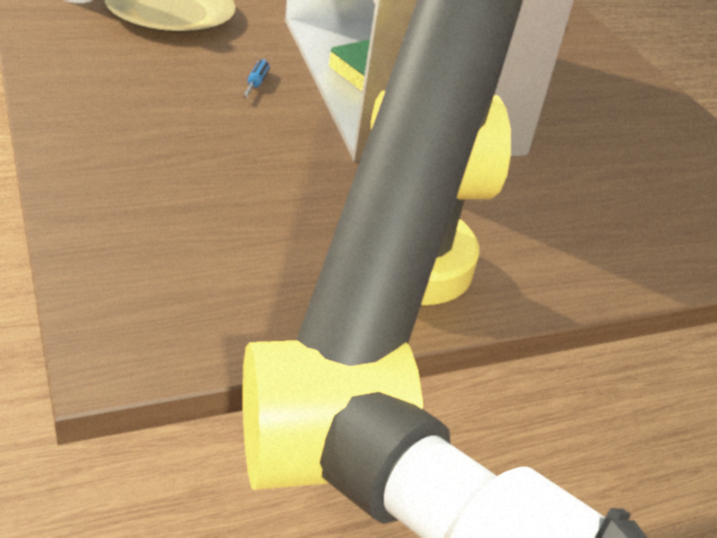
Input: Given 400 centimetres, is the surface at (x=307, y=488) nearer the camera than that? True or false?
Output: true
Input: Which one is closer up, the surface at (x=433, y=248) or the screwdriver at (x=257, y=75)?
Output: surface at (x=433, y=248)
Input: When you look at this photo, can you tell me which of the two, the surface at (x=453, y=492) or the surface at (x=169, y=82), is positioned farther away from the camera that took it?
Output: surface at (x=169, y=82)
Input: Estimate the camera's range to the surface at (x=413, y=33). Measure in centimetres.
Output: 57
